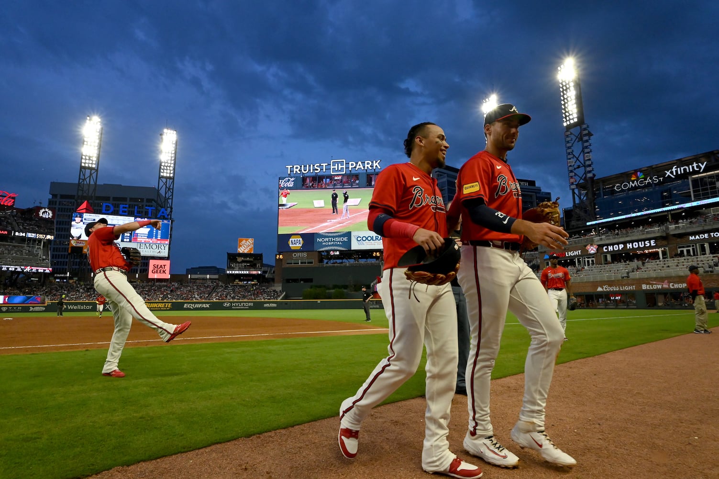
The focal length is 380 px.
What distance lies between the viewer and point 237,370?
17.6ft

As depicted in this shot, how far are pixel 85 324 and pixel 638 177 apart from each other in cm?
5682

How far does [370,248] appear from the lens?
150 feet

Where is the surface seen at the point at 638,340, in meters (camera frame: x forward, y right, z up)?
(8.50, 6.22, -2.25)

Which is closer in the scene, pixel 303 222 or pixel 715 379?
pixel 715 379

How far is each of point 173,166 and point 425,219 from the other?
190 feet

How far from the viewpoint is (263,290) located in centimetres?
5266

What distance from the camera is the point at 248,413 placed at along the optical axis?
3.38 m

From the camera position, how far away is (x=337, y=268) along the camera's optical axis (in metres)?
48.1

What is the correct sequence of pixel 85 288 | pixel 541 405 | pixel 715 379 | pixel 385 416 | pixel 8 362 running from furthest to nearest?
pixel 85 288
pixel 8 362
pixel 715 379
pixel 385 416
pixel 541 405

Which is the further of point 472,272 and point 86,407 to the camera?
point 86,407

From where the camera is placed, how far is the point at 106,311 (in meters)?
27.7

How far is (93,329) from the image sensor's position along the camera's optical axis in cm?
1291

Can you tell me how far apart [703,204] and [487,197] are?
51.7 metres

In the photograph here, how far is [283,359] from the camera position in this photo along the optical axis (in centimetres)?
639

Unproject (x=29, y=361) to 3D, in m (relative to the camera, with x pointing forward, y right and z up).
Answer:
(6.12, -5.29, -1.96)

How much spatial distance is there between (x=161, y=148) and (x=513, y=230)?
2286 inches

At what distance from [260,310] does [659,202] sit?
46128 millimetres

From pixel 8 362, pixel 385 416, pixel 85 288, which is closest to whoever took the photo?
pixel 385 416

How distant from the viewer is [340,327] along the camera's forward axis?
13477 millimetres

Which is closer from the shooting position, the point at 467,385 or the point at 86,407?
the point at 467,385

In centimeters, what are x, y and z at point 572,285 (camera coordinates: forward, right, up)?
(3644, 2031, -436)

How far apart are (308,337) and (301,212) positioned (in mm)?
38280
